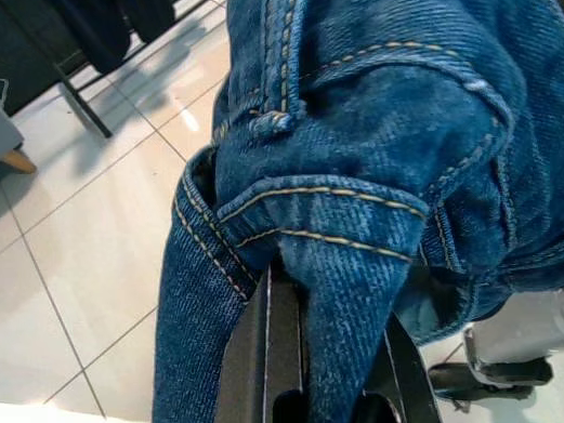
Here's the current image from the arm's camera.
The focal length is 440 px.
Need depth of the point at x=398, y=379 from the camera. The camera is separated from the point at x=398, y=379 by 7.0 cm.
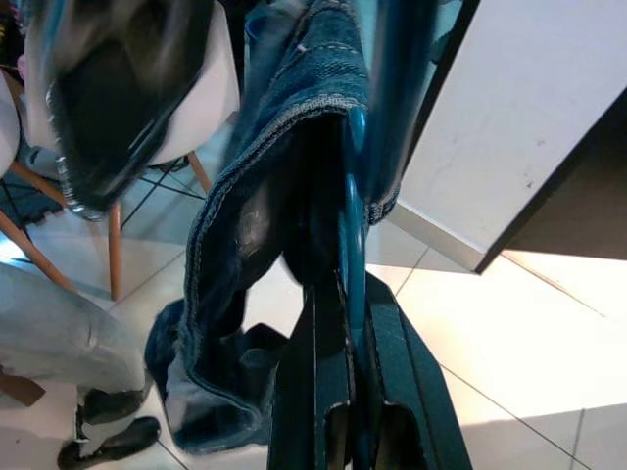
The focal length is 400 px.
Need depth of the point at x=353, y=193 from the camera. The camera is separated from the point at x=353, y=193 by 8.1 cm.
